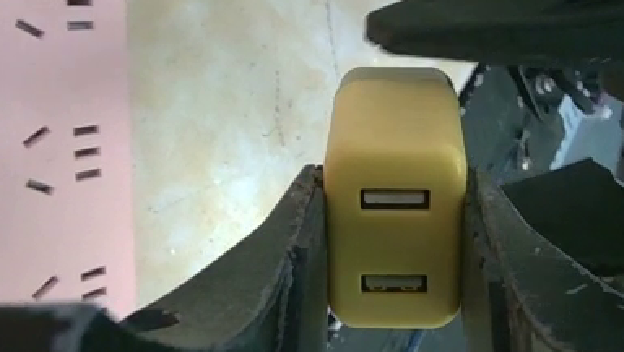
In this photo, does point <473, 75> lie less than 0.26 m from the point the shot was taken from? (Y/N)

N

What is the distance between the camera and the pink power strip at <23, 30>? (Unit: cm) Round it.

Close to 19 cm.

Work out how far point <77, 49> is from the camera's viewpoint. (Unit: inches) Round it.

It's 8 in away.

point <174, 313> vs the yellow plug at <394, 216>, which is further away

The yellow plug at <394, 216> is more distant.

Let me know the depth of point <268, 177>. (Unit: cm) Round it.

30 cm from the camera.

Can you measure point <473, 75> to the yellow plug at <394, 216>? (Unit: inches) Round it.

I'd say 12 in.

